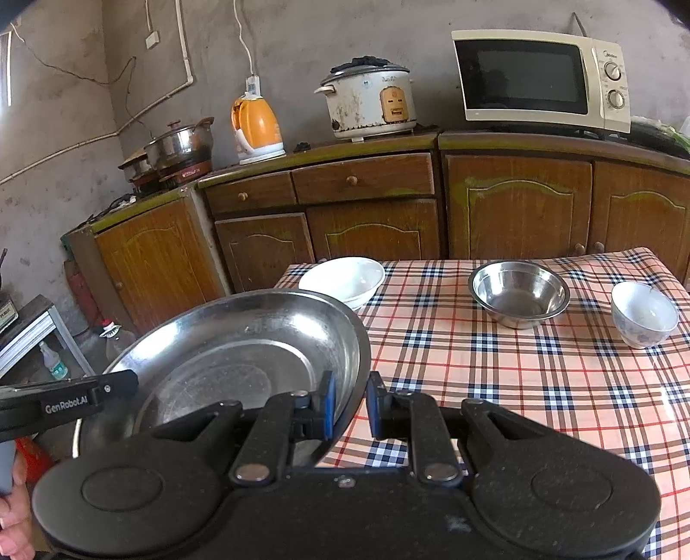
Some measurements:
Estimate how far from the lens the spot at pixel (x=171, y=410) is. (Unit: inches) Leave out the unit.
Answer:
6.9
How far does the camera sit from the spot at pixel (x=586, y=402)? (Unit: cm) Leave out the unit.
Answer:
29.8
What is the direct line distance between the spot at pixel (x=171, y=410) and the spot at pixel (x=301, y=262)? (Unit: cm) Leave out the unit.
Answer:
81.5
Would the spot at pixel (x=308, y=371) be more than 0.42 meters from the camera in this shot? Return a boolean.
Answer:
False
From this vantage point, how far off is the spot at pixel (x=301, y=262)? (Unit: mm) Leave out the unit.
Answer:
968
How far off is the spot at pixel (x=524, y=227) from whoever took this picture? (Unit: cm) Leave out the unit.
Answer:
67.2
